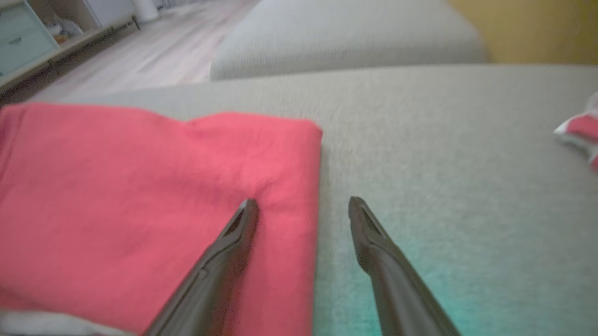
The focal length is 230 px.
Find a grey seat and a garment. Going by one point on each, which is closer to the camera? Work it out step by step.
Grey seat: pixel (297, 35), depth ≈ 44.0 cm
Garment: pixel (127, 181), depth ≈ 11.5 cm
Comparison: 11.5 < 44.0
Answer: garment
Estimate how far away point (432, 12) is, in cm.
44.5
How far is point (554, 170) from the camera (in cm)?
12.8
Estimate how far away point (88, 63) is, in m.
1.763
